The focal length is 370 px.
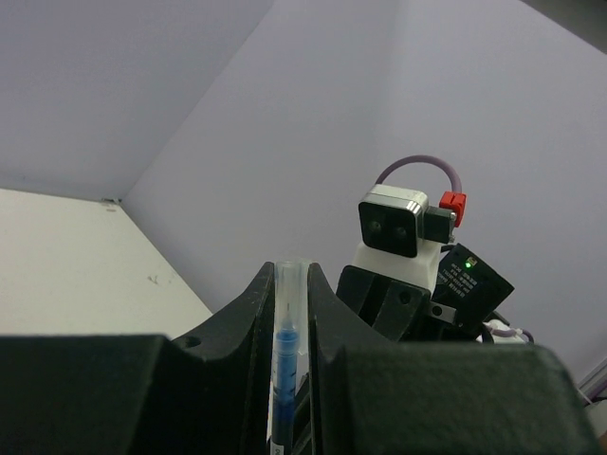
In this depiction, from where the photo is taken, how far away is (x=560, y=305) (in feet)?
2.308

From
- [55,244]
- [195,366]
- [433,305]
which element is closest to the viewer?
[195,366]

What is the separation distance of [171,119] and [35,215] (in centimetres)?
38.0

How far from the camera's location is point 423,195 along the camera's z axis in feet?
0.781

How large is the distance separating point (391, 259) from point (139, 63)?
72.0 centimetres

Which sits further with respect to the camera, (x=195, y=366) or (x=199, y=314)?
(x=199, y=314)

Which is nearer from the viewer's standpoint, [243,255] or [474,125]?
[474,125]

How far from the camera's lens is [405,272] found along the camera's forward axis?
0.810ft

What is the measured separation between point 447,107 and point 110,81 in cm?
68.5

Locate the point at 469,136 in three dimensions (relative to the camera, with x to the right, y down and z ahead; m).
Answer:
(0.333, -0.194, 0.764)

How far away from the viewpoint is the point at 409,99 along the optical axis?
80.2 cm

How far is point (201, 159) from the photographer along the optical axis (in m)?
0.936

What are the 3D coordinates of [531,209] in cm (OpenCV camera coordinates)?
(43.9, -4.2, 72.4)

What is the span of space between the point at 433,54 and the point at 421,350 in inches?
35.11

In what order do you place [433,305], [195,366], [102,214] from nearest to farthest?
[195,366]
[433,305]
[102,214]

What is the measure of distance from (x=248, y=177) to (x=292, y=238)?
0.185 metres

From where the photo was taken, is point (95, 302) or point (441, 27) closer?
point (95, 302)

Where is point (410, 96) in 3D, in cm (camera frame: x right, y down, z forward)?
(21.9, -29.2, 80.2)

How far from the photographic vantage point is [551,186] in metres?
0.716

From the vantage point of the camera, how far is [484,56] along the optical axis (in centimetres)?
76.4

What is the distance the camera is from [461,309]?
11.24 inches

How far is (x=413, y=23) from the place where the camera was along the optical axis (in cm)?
80.8

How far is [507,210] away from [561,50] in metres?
0.333
